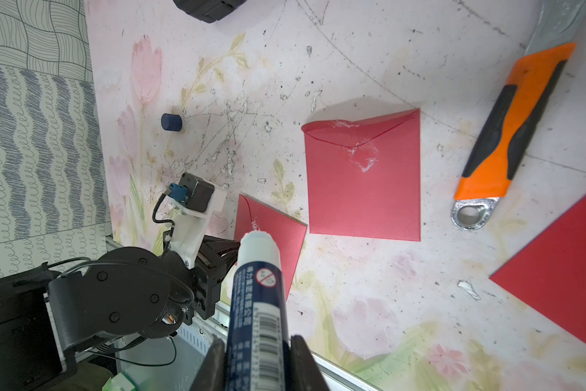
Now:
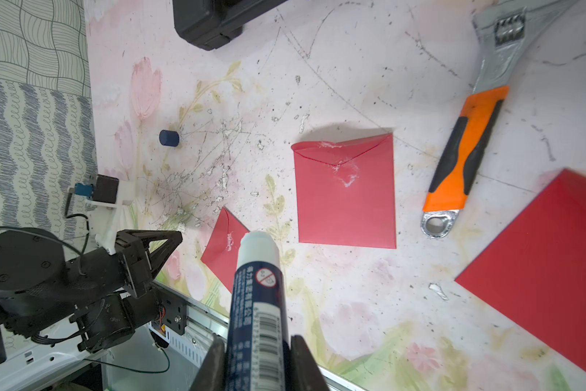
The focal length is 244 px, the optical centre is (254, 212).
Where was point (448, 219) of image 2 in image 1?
[485, 209]
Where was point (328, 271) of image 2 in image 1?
[342, 265]
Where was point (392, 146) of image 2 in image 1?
[418, 123]
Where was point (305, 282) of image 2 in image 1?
[316, 276]
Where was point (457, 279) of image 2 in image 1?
[492, 277]
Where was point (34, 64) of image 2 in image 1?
[34, 48]
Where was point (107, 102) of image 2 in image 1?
[109, 86]
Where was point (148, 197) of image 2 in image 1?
[152, 185]
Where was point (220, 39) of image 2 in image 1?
[222, 8]
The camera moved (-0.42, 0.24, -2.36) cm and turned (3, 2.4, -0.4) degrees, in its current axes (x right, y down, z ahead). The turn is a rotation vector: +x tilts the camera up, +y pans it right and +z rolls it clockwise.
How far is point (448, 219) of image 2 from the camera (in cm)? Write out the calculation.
In image 1: (485, 209)
Lens distortion: small
With the camera's turn undone = (485, 209) rotated by (-3, -2.4, 0.4) degrees = (467, 223)
Parallax in x = 467 − 448 = 19 px
Pixels from centre = 467 − 254 = 213 px
Depth = (focal length × move right − pixels from centre × move ahead) ÷ parallax = (244 × (-0.42) − 213 × (-2.36)) ÷ 19 = (-102.48 − (-502.68)) ÷ 19 = 400.2 ÷ 19 = 21.1 cm
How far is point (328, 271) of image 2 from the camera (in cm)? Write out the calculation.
In image 1: (342, 265)
Lens distortion: small
With the camera's turn undone = (342, 265) rotated by (-3, -2.4, 0.4) degrees = (331, 278)
Parallax in y = 278 − 271 = 7 px, too small to triangulate
Depth ≈ 29.8 cm
